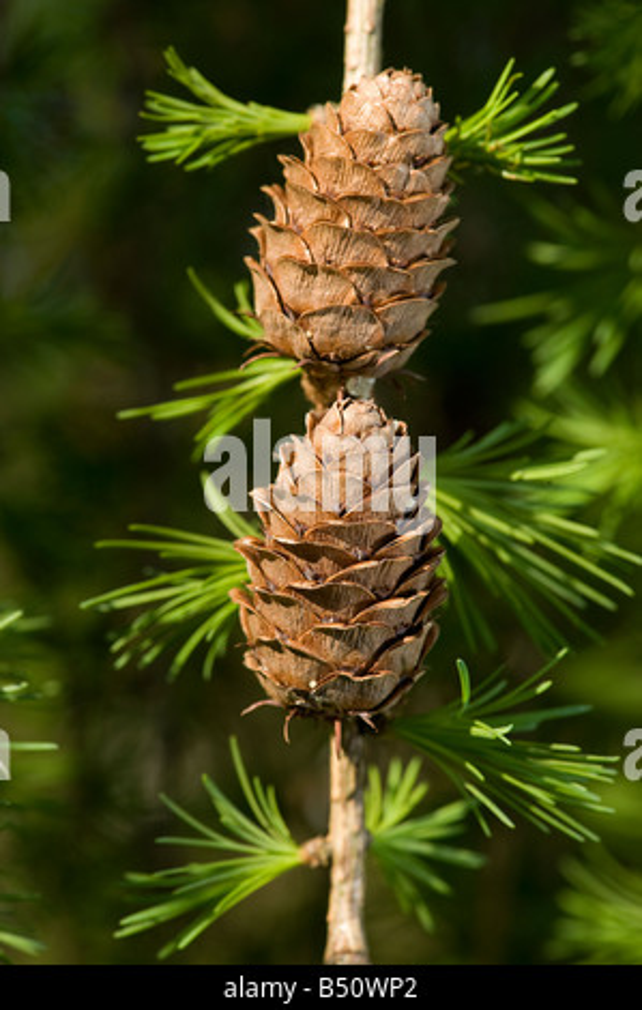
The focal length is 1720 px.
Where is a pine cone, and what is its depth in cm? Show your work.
Pixel: (355, 235)
Endpoints: (316, 402), (398, 71)
Span in pixels = sqrt((398 - 316)^2 + (402 - 71)^2) = 341 px
True span: about 3.6 cm
Distance = focal length * true span / span in pixels = 1720 * 3.6 / 341 = 18.2 cm
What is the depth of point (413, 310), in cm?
18.4
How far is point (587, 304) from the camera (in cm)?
26.3
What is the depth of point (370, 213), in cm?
18.1
